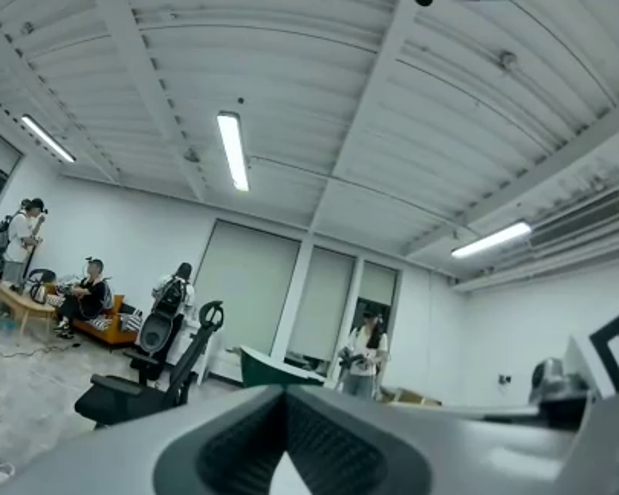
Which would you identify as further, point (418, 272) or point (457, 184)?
point (418, 272)

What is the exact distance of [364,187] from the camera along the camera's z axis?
238.4 centimetres

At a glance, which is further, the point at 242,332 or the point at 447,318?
the point at 447,318

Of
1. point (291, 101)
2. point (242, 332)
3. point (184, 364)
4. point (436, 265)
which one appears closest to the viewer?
point (184, 364)

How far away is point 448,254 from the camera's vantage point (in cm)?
354.8

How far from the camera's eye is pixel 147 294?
305.5cm

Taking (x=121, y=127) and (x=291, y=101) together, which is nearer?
(x=291, y=101)

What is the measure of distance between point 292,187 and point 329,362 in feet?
8.861

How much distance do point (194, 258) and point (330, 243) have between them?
89.66 inches

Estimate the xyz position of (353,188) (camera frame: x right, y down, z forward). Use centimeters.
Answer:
(53.8, -71.0, 277.1)

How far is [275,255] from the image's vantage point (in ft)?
12.307

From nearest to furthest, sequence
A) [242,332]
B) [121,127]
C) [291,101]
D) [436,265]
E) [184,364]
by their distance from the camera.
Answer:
[184,364] < [291,101] < [121,127] < [242,332] < [436,265]

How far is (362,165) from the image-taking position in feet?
7.843

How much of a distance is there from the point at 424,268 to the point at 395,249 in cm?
75.2

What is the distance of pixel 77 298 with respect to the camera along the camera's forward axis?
207.1 centimetres

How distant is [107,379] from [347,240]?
11.415 feet

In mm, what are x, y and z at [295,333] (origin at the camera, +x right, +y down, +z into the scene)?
(-195, 1344, 3405)

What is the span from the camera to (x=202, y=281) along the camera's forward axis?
3370 millimetres

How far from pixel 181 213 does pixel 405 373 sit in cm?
466.7

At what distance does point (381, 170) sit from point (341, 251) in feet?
5.832

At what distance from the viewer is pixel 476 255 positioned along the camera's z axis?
3315 millimetres

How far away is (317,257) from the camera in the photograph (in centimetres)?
385.7

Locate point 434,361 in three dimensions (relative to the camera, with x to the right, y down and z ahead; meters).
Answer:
(2.222, 1.900, 3.514)
